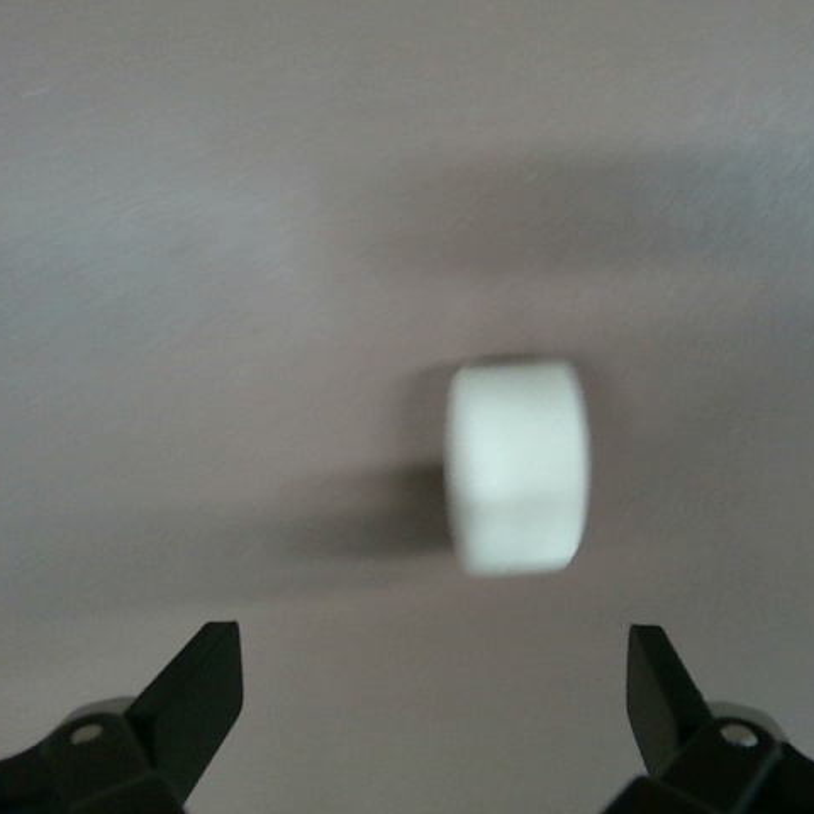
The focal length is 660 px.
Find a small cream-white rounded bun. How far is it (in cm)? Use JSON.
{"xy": [516, 467], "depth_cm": 17.1}
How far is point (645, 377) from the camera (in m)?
0.208
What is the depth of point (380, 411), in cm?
20.5
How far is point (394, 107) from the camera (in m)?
0.182
